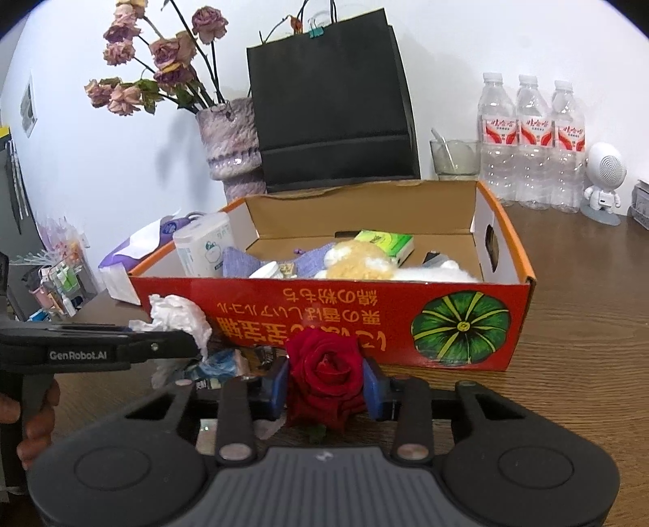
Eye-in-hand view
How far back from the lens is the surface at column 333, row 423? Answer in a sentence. The surface at column 333, row 423 lies at roughly 13.2cm from the camera.
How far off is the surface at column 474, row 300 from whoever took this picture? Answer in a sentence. Relative to the camera, the surface at column 474, row 300 sits at a depth of 14.6cm.
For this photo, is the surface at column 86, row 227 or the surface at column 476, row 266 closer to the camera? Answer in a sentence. Between the surface at column 86, row 227 and the surface at column 476, row 266, the one more in the foreground is the surface at column 476, row 266.
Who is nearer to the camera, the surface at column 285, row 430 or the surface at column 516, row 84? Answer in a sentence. Of the surface at column 285, row 430 and the surface at column 516, row 84, the one in front from the camera's view is the surface at column 285, row 430.
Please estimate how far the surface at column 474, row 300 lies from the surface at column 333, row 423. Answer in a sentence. From the surface at column 474, row 300 to the surface at column 333, row 423 it is 9.5cm.
